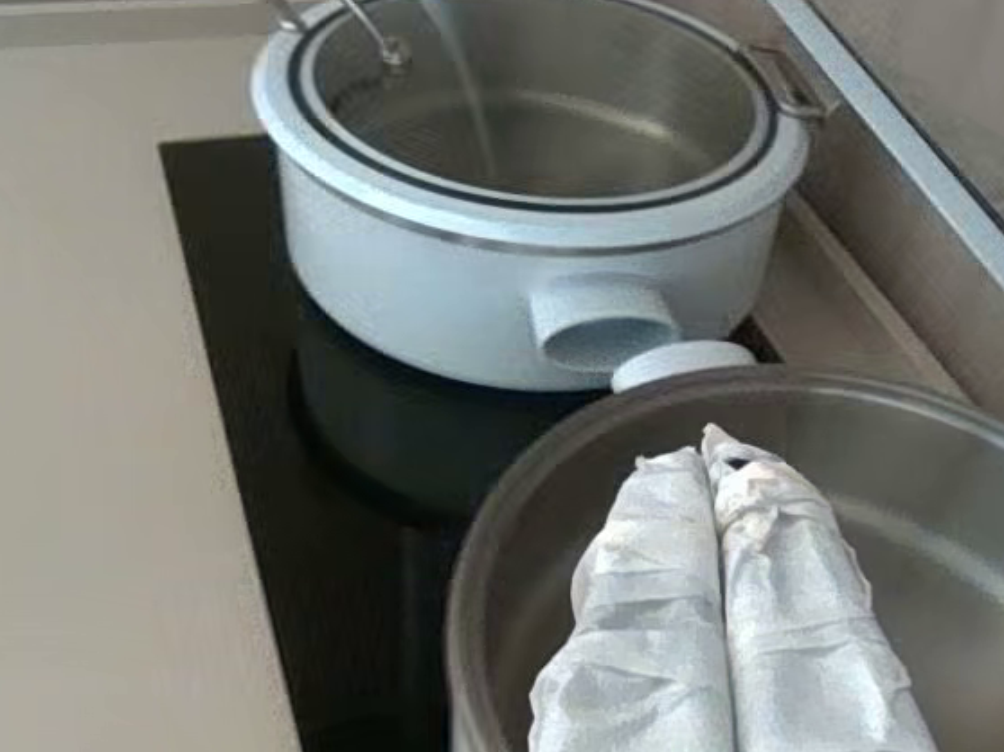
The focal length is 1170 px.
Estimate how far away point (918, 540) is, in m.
0.595
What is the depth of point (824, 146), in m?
0.840
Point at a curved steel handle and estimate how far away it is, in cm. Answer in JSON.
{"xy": [385, 47], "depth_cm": 74.0}
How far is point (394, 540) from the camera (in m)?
0.612
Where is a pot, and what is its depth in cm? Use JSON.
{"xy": [537, 137], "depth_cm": 85.2}
